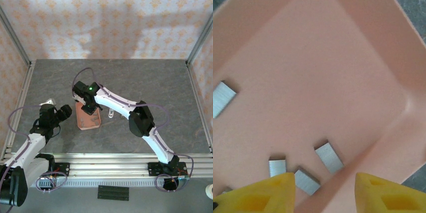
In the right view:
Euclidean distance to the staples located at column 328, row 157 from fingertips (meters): 0.057
